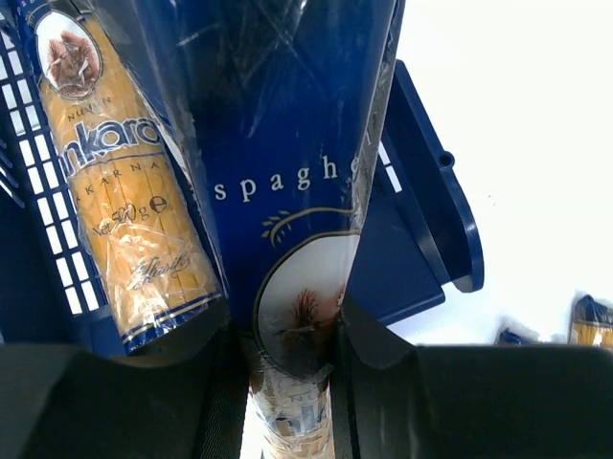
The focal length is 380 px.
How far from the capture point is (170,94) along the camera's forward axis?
6.1 centimetres

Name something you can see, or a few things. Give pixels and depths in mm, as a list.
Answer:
- shelf we see white tabletop (517, 124): 476 mm
- dark blue spaghetti packet (287, 191): 70 mm

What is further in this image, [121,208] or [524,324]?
[524,324]

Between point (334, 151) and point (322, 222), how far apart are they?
0.015 metres

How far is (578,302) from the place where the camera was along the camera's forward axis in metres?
0.432

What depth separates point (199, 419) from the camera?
63 mm

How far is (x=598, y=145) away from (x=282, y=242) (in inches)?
22.07

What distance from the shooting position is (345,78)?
0.062 meters

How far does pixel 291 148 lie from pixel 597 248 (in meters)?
0.536

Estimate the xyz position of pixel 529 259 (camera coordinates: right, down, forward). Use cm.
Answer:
(27.2, 3.2, 45.6)

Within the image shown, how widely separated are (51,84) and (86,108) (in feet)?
0.088

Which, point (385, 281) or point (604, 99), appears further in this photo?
point (604, 99)

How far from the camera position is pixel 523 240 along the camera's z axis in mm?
458

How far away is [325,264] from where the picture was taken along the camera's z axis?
0.274 feet

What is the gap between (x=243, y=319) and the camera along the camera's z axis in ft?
0.297

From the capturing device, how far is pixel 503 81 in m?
0.482

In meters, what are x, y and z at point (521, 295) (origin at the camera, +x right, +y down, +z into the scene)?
(0.259, 0.076, 0.450)

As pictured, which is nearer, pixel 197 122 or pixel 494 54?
pixel 197 122
